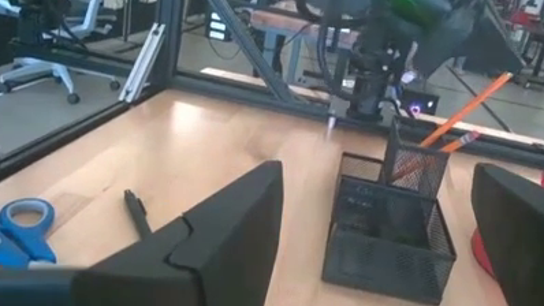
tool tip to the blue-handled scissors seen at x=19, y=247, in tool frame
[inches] left 10.1 / down 6.5 / forward 7.6
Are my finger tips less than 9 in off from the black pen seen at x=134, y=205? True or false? False.
